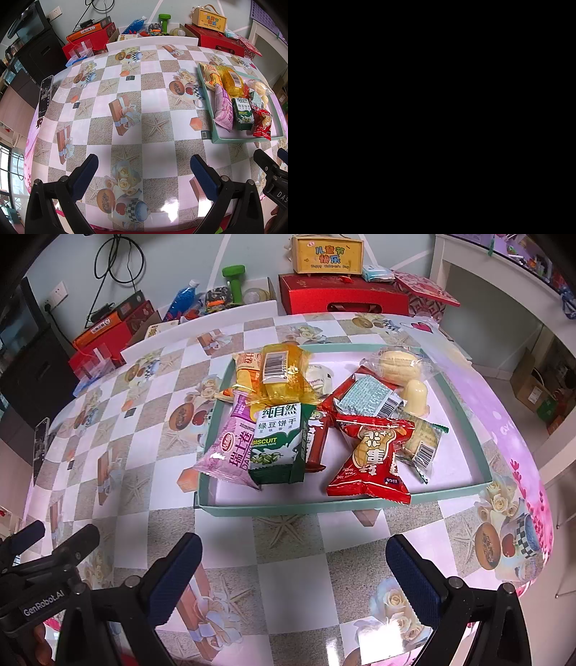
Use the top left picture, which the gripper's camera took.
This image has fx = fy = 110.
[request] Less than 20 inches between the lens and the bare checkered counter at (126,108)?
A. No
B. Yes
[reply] B.
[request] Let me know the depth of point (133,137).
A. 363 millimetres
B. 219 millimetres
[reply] B.
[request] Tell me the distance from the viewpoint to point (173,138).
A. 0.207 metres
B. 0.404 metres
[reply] A.
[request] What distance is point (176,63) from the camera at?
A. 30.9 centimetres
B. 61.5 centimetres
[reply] A.
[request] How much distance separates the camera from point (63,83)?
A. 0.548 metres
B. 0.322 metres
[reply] B.
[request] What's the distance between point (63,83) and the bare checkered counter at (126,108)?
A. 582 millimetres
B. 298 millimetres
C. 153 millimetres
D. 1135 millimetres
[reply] B.
